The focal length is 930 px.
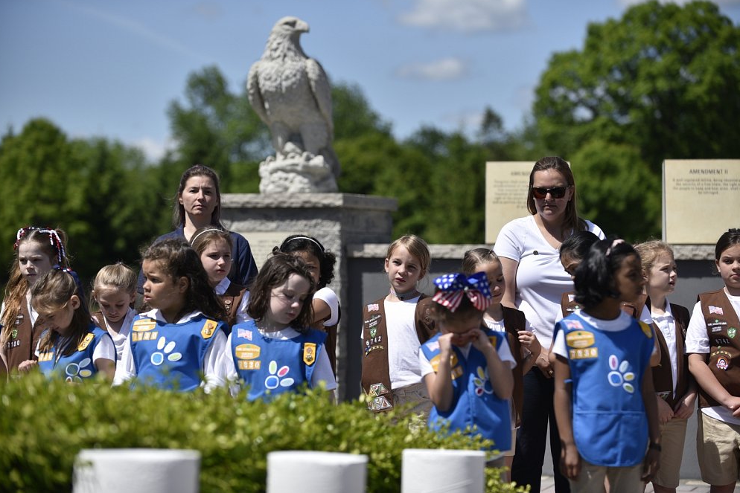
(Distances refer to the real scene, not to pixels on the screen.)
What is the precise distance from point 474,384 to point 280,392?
94cm

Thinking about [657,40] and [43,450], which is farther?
[657,40]

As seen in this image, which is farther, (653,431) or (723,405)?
(723,405)

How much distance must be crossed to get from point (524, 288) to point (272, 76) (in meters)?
5.70

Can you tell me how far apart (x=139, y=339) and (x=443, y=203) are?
1289 inches

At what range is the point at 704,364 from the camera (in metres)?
5.51

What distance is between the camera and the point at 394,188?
43493 mm

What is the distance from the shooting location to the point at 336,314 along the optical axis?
18.2ft

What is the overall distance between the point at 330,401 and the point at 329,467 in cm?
90

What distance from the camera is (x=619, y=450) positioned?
13.6ft

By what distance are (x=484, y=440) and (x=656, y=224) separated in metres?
32.3

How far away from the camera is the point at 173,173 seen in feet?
176

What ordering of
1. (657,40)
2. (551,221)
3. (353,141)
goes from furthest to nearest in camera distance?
(353,141) → (657,40) → (551,221)

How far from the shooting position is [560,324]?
14.2 ft

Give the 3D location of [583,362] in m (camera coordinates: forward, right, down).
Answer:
(4.25, 0.97, 0.53)

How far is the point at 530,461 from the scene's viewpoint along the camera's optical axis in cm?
509

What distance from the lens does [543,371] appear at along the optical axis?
499 centimetres

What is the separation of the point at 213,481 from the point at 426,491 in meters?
0.87

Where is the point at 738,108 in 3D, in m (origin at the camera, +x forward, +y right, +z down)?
(33.60, 13.29, -4.97)

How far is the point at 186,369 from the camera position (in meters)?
4.59

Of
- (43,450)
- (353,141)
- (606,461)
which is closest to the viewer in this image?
(43,450)

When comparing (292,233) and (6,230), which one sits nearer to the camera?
(292,233)

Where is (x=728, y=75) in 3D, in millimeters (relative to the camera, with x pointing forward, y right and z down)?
(33475, 12890, -6157)
